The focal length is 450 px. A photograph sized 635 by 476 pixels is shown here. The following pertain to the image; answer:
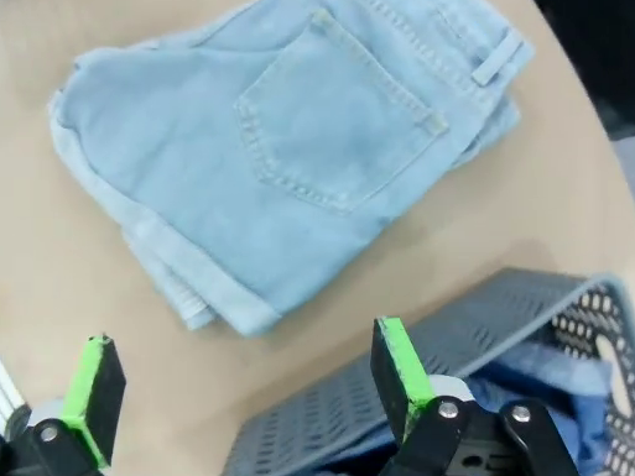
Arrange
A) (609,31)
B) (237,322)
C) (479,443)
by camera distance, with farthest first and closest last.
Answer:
1. (609,31)
2. (237,322)
3. (479,443)

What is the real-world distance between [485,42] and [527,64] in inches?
3.30

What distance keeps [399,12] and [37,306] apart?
1.243 feet

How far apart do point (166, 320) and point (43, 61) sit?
255 millimetres

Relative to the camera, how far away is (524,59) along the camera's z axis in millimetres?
288

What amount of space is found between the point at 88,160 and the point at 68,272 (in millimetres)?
104

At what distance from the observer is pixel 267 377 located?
351 mm

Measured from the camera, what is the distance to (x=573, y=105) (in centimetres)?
34.6

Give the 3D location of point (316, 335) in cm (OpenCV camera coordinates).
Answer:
(-0.1, 7.7, 35.0)

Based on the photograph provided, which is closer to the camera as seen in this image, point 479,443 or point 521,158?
point 479,443

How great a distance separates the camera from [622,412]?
0.285 meters

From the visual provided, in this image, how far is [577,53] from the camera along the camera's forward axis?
462 millimetres

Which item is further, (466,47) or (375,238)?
(375,238)

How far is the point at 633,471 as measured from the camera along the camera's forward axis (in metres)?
0.276

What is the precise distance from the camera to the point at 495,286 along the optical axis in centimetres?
32.8

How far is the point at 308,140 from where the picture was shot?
1.067 feet

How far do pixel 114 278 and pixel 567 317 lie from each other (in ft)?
1.190

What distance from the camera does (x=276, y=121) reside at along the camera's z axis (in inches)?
12.68

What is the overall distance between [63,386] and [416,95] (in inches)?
15.01

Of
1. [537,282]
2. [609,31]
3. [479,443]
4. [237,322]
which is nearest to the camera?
[479,443]

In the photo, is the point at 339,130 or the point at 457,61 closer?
the point at 457,61

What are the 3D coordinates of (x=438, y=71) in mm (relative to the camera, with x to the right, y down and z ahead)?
(84, -116, 290)

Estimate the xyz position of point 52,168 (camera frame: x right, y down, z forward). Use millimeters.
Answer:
(-226, -57, 333)
